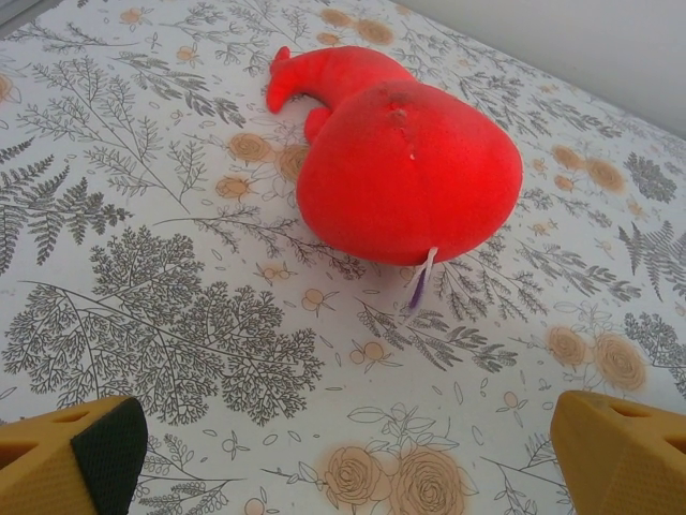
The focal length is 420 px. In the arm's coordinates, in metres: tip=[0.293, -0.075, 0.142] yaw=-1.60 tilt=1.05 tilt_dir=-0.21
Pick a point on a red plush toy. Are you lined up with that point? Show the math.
Red plush toy: pixel (397, 173)
Where the gripper would land, going straight down: (269, 479)
Error right in the picture ≈ 0.040 m
Error up in the picture ≈ 0.125 m
Picture right, in the arm's axes = (cos(yaw), sin(yaw)) = (cos(-1.60), sin(-1.60)) = (-0.029, -1.000)
Picture up, in the arm's axes = (-sin(yaw), cos(yaw)) = (1.000, -0.029)
Move = error right × picture right + error up × picture up = 0.040 × (-0.029, -1.000) + 0.125 × (1.000, -0.029) = (0.124, -0.044) m
New position = tip + move = (0.293, -0.075) + (0.124, -0.044) = (0.417, -0.119) m
Distance to move = √(0.124² + (-0.044)²) = 0.132 m
Lined up (within 0.02 m)? 0.132 ≥ 0.02, so no
